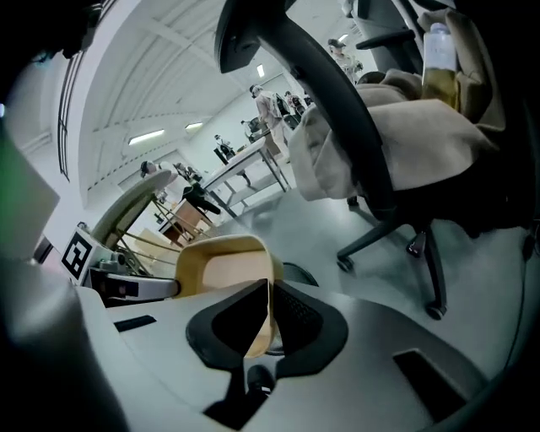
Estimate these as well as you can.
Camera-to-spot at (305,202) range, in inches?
33.7

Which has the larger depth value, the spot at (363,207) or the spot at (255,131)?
spot at (255,131)

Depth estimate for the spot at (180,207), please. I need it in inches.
58.3

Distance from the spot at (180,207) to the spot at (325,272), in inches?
69.9

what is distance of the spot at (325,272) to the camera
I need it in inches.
19.7

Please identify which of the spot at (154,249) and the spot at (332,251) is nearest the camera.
spot at (332,251)

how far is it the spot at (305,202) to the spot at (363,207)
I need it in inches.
14.4

